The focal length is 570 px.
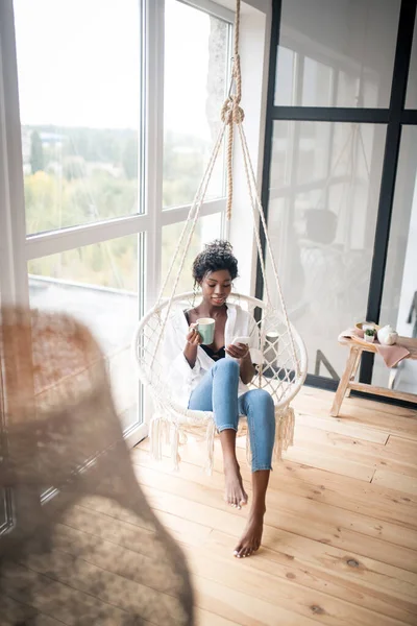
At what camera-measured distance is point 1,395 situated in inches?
9.2

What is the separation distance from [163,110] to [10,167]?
96 cm

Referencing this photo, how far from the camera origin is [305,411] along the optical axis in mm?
2674

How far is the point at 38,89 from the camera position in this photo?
143cm

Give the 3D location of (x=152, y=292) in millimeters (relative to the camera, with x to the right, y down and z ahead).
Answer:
(-220, -80, 2260)

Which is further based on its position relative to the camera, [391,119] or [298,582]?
[391,119]

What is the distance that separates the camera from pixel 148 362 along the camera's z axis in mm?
2232

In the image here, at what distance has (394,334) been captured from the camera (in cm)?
247

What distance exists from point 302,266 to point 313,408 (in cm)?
72

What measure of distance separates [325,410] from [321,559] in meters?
1.03

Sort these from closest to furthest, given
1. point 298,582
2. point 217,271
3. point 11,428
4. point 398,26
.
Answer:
point 11,428
point 298,582
point 217,271
point 398,26

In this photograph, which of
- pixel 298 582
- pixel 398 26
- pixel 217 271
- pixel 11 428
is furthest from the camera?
pixel 398 26

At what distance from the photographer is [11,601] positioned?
22cm

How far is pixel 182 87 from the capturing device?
2.35 metres

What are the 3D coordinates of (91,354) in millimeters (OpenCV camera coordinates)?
(-53, 19, 260)

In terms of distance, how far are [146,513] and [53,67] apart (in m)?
1.47

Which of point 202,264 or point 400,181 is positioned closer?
point 202,264

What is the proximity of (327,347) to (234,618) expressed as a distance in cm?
168

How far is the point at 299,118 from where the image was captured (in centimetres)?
276

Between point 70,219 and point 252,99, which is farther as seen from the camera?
point 252,99

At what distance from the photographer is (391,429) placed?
254cm

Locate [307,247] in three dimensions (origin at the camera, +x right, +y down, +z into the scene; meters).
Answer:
(0.50, -0.33, 2.89)

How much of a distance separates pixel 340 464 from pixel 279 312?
27.8 inches
